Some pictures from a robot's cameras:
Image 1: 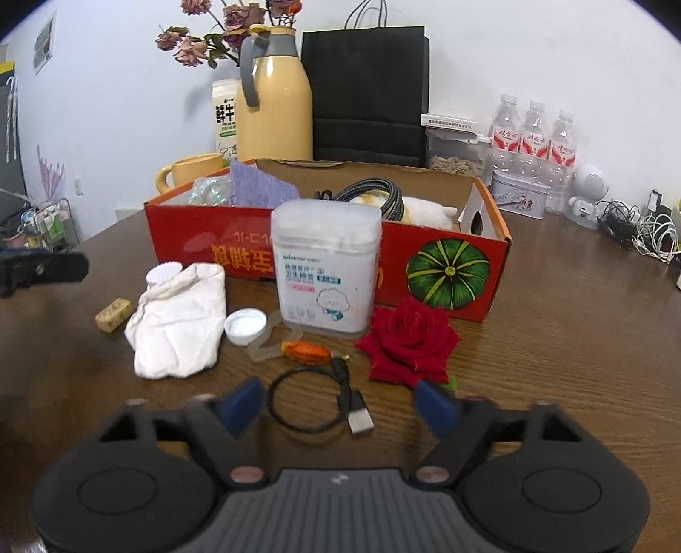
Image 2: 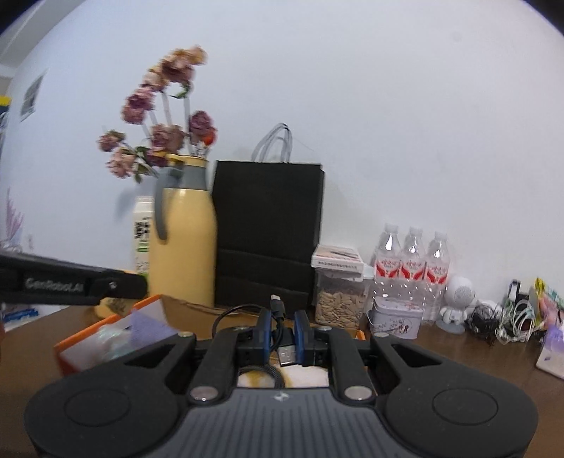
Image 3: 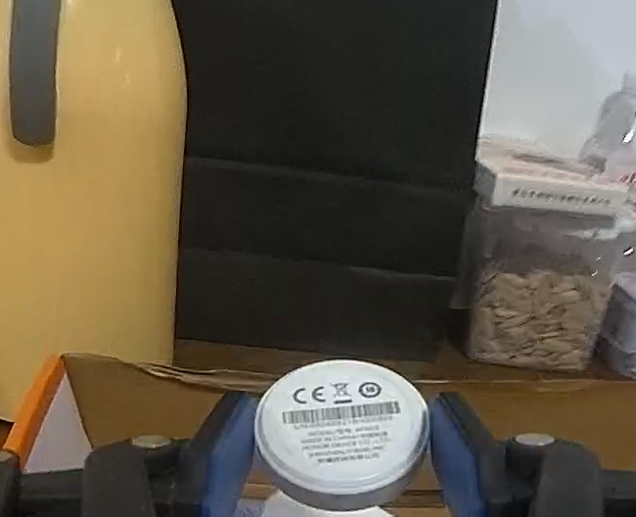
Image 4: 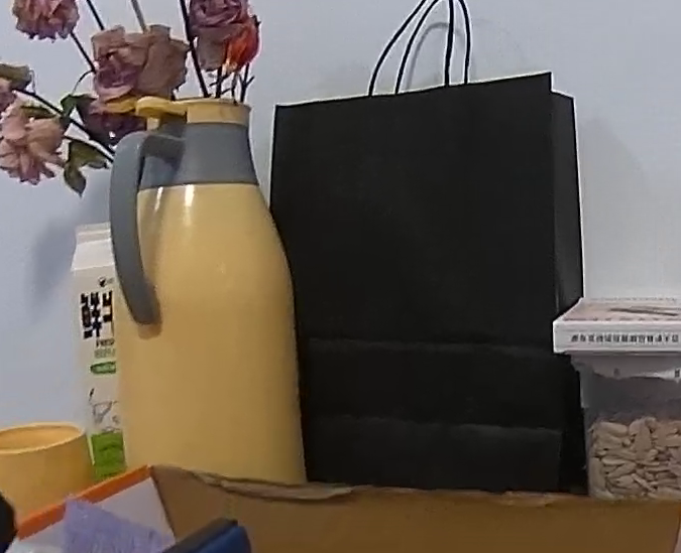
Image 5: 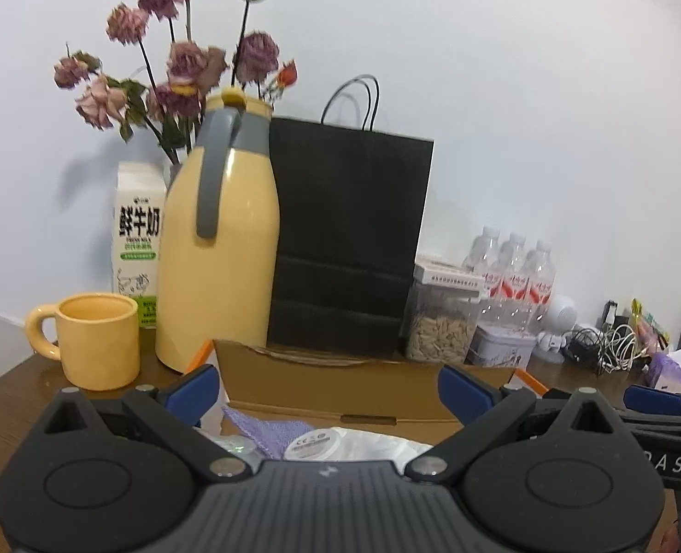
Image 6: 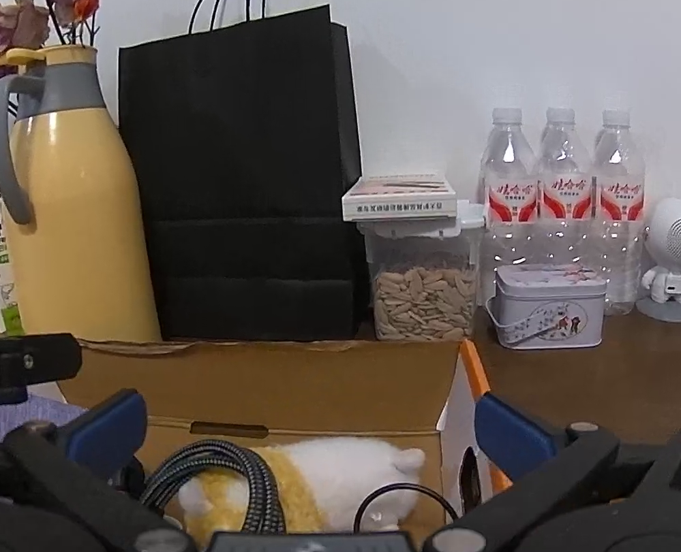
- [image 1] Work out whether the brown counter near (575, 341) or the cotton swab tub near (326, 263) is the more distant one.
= brown counter
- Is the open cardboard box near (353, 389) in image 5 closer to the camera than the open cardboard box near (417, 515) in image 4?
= Yes.
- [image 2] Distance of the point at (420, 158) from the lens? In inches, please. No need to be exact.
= 21
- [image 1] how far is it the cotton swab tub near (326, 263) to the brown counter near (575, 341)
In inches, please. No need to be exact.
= 8
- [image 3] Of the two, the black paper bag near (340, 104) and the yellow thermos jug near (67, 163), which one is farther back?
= black paper bag
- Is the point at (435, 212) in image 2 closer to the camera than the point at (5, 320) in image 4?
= Yes.
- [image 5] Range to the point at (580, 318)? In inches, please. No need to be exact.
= 26
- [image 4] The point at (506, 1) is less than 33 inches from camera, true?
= Yes.
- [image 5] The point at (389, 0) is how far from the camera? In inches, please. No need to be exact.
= 20
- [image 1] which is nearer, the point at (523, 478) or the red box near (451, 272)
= point at (523, 478)
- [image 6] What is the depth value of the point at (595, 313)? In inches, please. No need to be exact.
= 17
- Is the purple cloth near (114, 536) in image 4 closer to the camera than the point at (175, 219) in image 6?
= Yes.
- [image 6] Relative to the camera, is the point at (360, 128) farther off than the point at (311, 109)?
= Yes.
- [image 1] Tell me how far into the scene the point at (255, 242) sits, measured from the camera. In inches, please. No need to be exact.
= 10
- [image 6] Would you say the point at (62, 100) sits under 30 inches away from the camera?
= Yes.
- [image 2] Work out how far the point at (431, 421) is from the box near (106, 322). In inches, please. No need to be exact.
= 14
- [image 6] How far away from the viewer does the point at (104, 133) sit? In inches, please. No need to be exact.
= 16
